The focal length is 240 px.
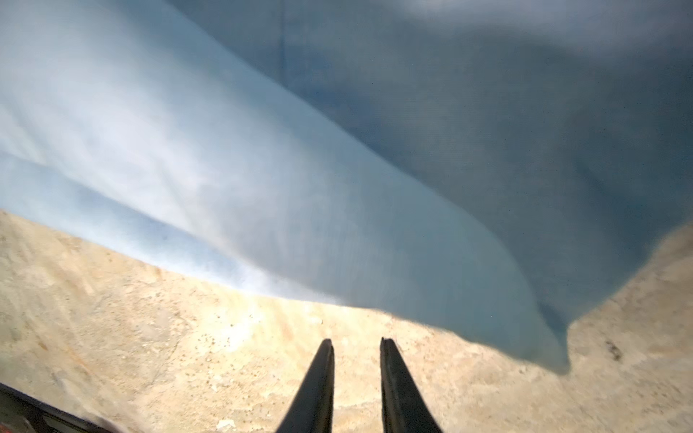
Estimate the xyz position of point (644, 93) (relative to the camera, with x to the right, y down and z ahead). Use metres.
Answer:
(0.070, -0.027, 0.059)

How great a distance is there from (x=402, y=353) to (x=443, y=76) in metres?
0.106

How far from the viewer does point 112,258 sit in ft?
0.477

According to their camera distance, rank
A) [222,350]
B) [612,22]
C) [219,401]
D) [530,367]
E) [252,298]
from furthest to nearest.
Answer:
1. [219,401]
2. [222,350]
3. [252,298]
4. [530,367]
5. [612,22]

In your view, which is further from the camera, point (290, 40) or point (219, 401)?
point (219, 401)

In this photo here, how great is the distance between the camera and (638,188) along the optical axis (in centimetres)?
6.4

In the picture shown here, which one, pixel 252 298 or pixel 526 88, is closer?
pixel 526 88

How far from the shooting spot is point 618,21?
5.6 cm

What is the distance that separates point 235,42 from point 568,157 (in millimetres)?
102

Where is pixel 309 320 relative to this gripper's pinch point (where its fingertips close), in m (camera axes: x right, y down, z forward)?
(-0.022, -0.001, 0.026)

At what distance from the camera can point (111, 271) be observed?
0.493 feet

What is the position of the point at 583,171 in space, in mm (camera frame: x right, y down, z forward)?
(63, -11, 67)

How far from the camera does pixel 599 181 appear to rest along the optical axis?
0.218 ft

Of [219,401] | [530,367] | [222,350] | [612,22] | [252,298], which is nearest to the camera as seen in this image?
[612,22]

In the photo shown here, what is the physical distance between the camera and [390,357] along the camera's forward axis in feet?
0.269

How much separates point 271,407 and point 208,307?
75 mm

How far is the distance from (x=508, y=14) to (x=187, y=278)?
0.558 feet

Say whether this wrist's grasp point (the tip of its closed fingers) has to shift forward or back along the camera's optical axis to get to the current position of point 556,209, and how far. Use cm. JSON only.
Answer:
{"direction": "back", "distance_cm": 2.3}

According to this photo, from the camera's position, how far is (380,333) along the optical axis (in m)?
0.112

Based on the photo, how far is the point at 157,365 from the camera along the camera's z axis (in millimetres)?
174

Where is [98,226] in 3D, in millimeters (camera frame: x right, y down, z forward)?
(-103, 5, 97)

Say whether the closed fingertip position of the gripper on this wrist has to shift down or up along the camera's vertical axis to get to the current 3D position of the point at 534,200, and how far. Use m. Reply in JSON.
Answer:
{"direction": "up", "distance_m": 0.054}

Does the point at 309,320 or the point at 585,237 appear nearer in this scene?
the point at 585,237

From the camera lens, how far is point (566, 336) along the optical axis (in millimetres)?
89

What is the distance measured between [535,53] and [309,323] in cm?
12.7

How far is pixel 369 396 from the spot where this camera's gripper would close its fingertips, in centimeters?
5.3

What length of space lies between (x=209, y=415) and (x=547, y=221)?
240mm
